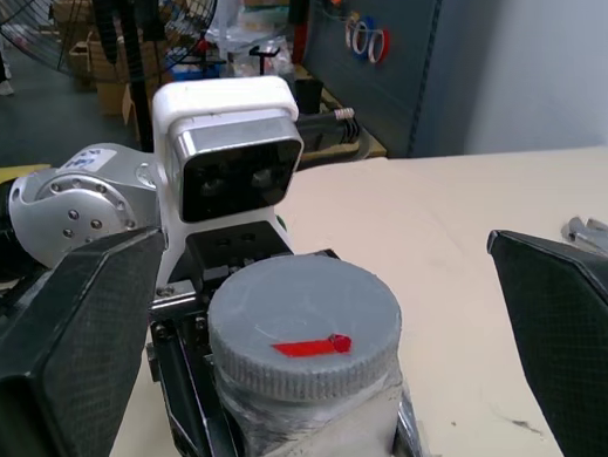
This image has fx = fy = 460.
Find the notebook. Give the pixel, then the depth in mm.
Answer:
I'd need a view that shows the notebook, and this one doesn't.
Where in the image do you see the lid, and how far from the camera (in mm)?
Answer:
<302, 328>, 94 mm
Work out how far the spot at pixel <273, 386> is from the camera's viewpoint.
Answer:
86 mm, roughly.
